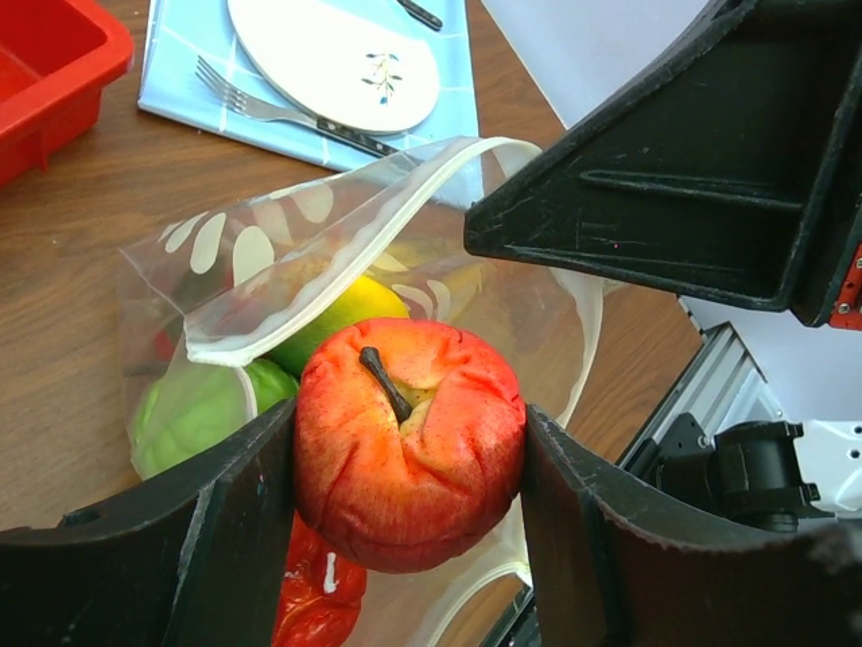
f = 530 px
Prompt: Please compare the fork seen at (270, 108) and the red apple seen at (431, 471) and say which is nearer to the camera.
Response: red apple

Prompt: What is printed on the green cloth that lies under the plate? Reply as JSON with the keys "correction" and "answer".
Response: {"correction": "The cloth under the plate is light blue, not green.", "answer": "thin white lines"}

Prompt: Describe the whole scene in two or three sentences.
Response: Black gripper fingers hold a wrinkled red and orange apple-like object with a dark stem, above an open clear plastic bag containing colourful items that look like produce. The bag rests on a brown wood-grain table, with a white plate and cutlery on a light blue cloth behind it. Part of a red plastic container is at the upper left, and black and silver machinery is visible on the right.

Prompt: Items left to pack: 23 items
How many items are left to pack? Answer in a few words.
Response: 23 items

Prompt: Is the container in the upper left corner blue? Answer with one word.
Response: No

